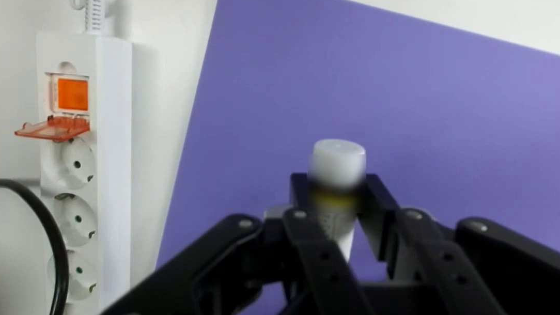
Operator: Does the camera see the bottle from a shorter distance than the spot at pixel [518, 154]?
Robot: Yes
